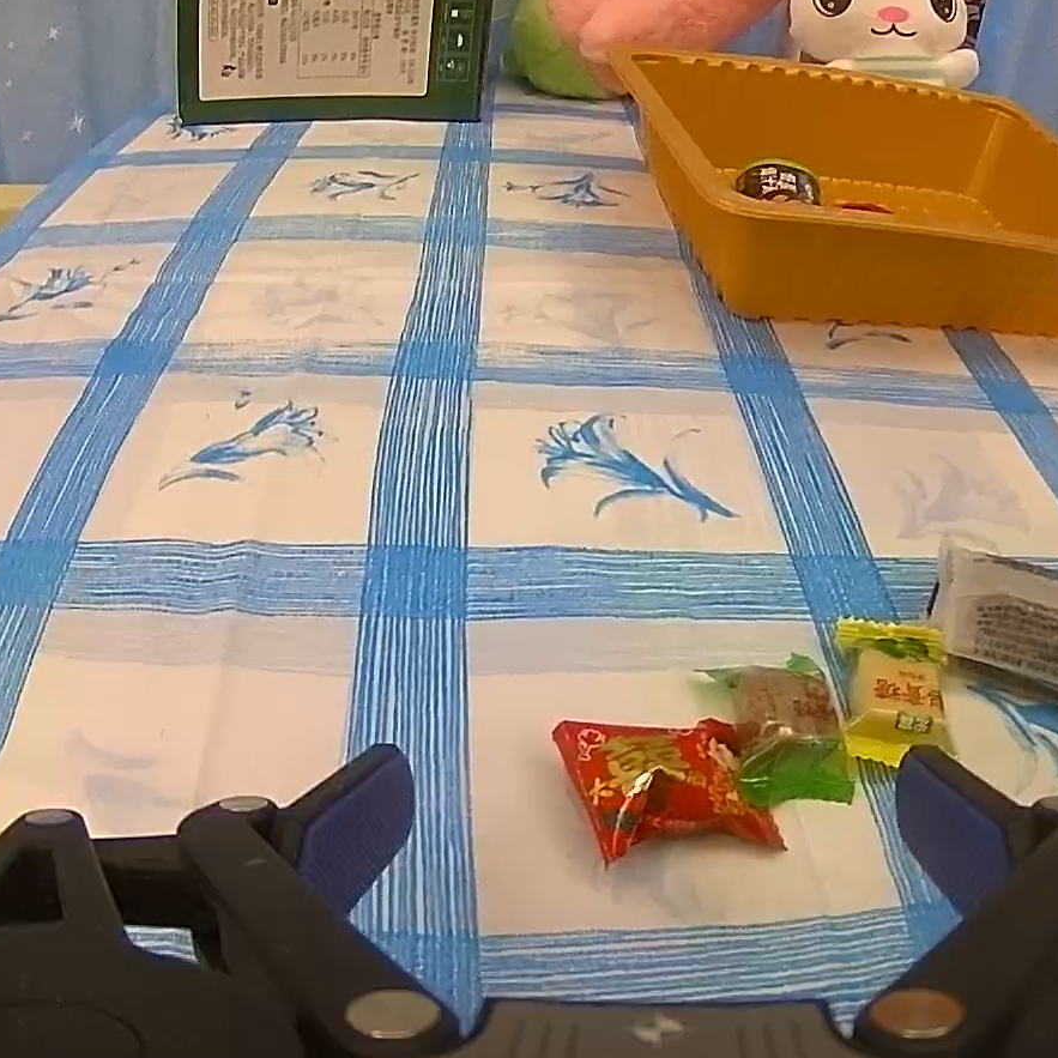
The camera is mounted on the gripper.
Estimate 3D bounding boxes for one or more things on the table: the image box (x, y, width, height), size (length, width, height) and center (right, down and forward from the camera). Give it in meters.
- red candy packet: [552, 719, 233, 146], [0.046, 0.027, 0.017], [0.028, 0.057, 0.184] m
- clear plastic snack packet: [702, 654, 152, 154], [0.042, 0.032, 0.015], [0.059, 0.045, 0.201] m

